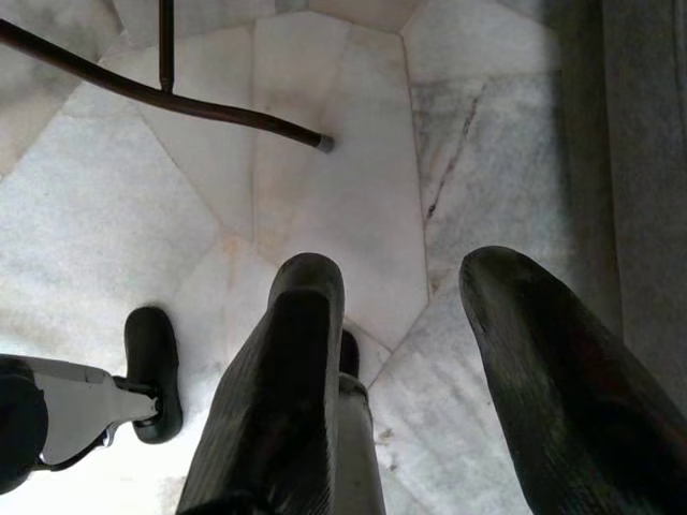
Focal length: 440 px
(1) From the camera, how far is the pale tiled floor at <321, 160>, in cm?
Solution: 64.9
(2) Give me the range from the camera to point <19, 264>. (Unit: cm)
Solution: 64.4
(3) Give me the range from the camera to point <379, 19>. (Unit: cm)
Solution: 66.5
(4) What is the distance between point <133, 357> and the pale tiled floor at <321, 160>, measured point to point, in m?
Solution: 0.393
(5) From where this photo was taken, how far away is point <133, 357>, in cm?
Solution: 61.1
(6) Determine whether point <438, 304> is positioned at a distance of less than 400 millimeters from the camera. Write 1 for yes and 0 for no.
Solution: 0
